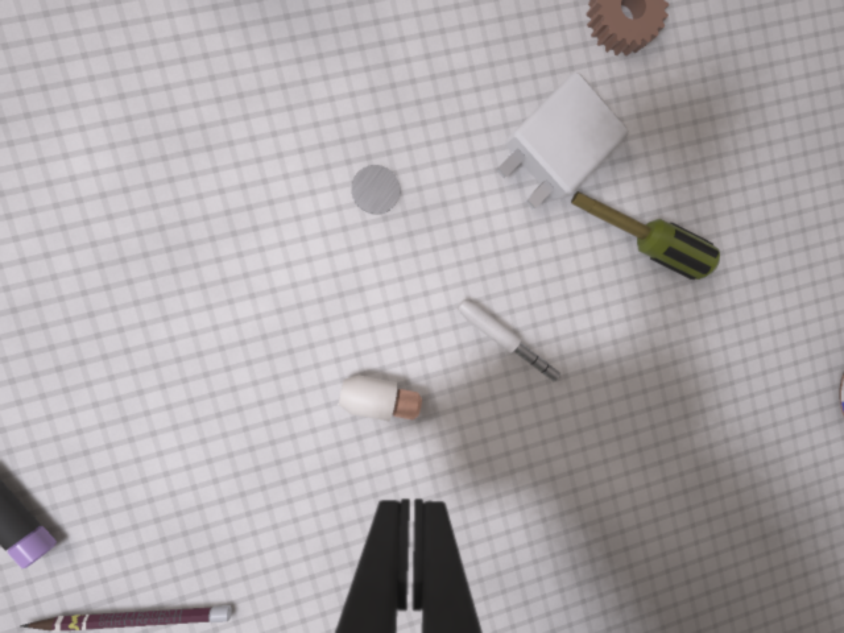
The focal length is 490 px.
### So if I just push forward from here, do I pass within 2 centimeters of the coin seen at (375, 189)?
no

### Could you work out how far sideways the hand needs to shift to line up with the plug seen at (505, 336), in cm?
4.6 to the right

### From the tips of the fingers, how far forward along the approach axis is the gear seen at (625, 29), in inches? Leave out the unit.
8.4

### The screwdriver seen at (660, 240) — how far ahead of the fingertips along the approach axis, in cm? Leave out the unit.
15.3

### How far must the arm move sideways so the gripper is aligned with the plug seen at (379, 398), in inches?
0.7 to the left

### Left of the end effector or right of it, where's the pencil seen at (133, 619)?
left

